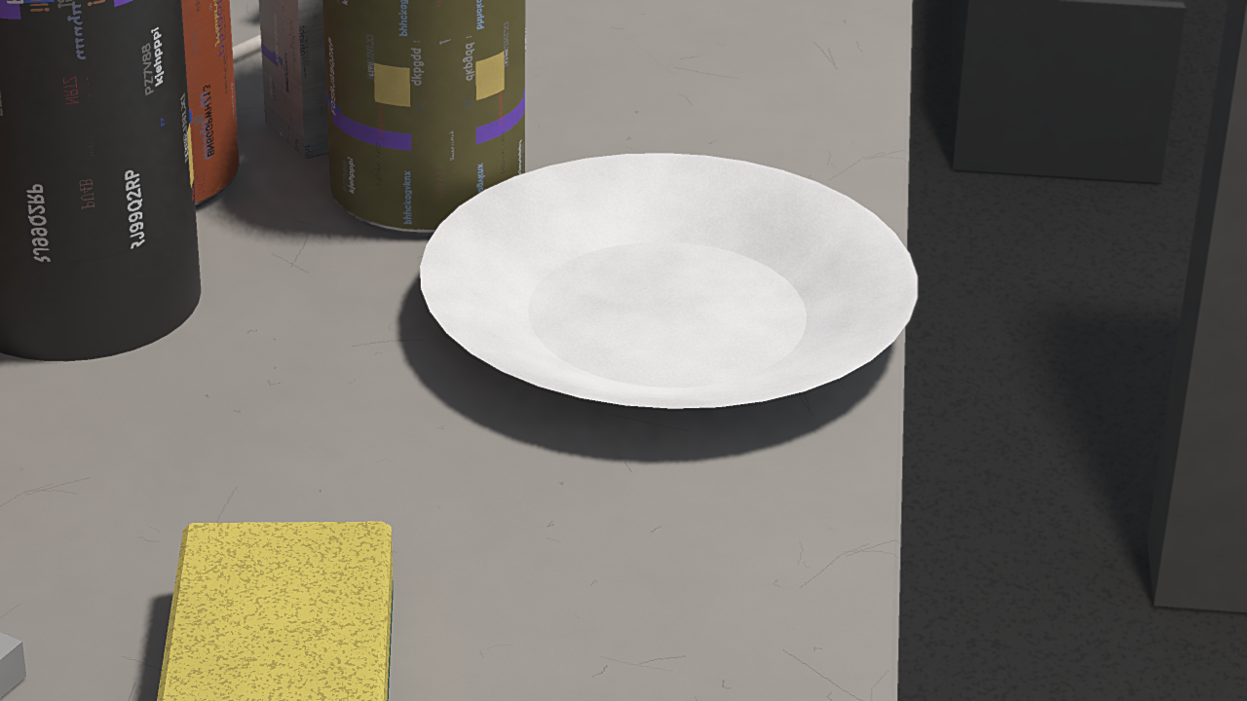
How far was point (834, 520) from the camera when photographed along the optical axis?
89.3 centimetres

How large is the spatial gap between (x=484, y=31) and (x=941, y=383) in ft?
5.71

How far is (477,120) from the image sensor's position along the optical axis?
101.7 cm

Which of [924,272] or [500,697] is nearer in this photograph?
[500,697]

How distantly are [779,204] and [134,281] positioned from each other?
24.0cm

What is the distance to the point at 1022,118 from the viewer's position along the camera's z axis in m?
3.01

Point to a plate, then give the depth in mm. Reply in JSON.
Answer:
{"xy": [668, 280], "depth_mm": 1009}

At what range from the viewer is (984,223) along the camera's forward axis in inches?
116.66

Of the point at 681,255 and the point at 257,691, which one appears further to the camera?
the point at 681,255

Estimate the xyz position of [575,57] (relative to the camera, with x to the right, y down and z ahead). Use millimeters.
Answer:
(-20, -122, 1169)

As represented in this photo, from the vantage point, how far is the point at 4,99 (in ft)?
2.98

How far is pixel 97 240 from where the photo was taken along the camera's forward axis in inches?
37.04

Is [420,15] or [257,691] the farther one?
[420,15]

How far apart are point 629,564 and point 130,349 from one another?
0.687 feet

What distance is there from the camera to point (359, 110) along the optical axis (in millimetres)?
1016

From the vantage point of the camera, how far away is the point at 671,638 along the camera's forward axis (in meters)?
0.84

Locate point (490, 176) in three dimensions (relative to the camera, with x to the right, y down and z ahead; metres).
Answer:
(-0.049, -0.064, 1.034)

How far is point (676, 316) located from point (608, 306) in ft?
0.08
